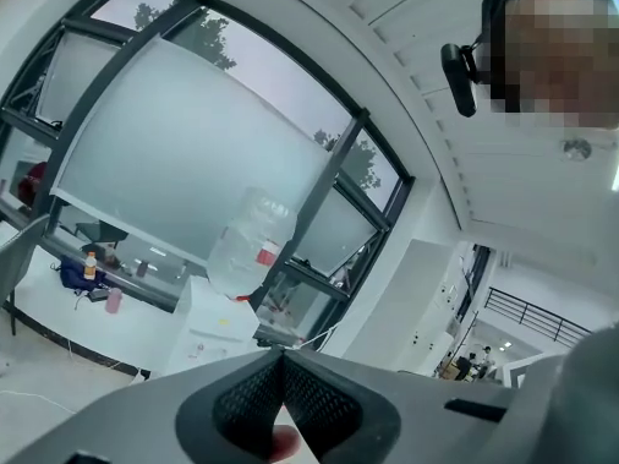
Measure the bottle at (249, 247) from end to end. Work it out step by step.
True size: about 41.7 cm
Opposite edges: (223, 293), (276, 201)
Size in pixels = sqrt((276 - 223)^2 + (293 - 201)^2) = 106 px
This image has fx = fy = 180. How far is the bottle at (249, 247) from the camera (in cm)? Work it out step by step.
Depth = focal length * true size / size in pixels = 180 * 41.7 / 106 = 70.8 cm
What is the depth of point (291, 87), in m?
1.100
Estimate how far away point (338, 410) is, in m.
0.062
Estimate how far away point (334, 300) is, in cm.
189.5
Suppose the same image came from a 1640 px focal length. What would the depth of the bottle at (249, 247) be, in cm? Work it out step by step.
Depth = focal length * true size / size in pixels = 1640 * 41.7 / 106 = 645.2 cm
